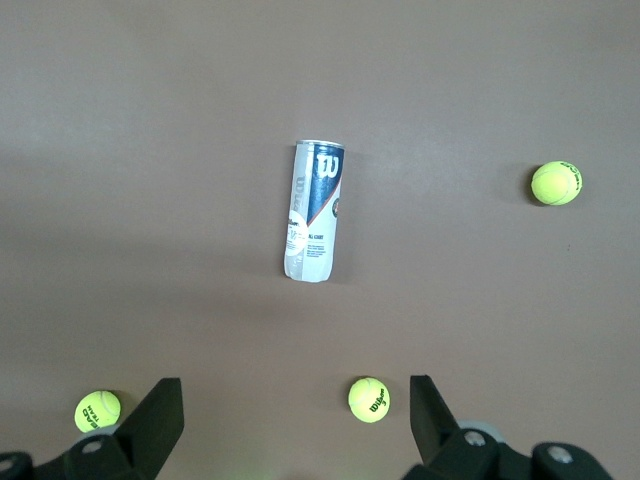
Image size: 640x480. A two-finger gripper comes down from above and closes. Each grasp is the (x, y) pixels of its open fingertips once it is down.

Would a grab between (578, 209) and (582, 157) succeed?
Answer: No

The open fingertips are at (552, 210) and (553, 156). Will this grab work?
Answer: Yes

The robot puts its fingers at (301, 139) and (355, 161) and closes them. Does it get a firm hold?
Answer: No

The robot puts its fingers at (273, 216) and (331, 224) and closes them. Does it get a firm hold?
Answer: No

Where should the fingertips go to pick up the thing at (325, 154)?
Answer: [[284, 208], [342, 215]]

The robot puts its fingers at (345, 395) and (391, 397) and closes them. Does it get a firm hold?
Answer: Yes

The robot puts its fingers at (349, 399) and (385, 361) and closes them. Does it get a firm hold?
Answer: No

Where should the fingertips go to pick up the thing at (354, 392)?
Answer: [[343, 401], [394, 393]]

